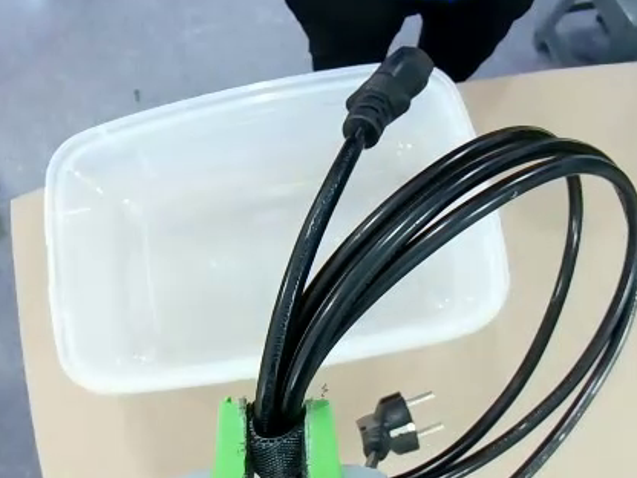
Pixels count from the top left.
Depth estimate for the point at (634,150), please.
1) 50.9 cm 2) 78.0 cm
1) 50.9 cm
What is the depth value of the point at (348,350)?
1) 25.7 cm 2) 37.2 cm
2) 37.2 cm
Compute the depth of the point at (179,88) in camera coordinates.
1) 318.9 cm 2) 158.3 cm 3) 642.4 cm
2) 158.3 cm
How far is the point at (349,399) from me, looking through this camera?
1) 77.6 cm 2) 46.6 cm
2) 46.6 cm
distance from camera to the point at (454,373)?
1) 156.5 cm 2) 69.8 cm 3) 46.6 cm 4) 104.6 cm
3) 46.6 cm
